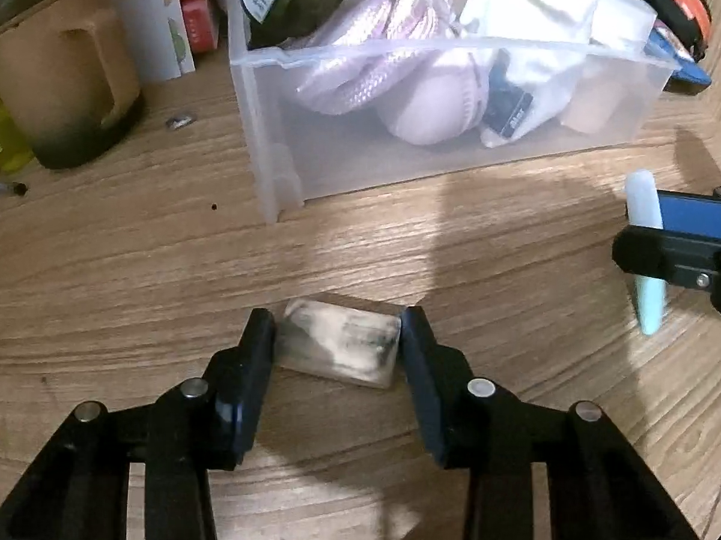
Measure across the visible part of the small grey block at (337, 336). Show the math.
True size ≈ 2.4 cm
Edges: (330, 377), (344, 306)
Size in the image = √((344 − 330)² + (377 − 306)²) = 72 px
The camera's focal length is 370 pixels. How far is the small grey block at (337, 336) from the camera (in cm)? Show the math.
Depth = focal length × true size ÷ size in the image = 370 × 2.4 ÷ 72 = 12.3 cm
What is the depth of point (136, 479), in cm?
9.1
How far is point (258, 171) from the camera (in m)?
0.137
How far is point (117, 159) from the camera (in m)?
0.186
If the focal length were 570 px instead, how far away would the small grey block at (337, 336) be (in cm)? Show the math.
Depth = focal length × true size ÷ size in the image = 570 × 2.4 ÷ 72 = 19.0 cm
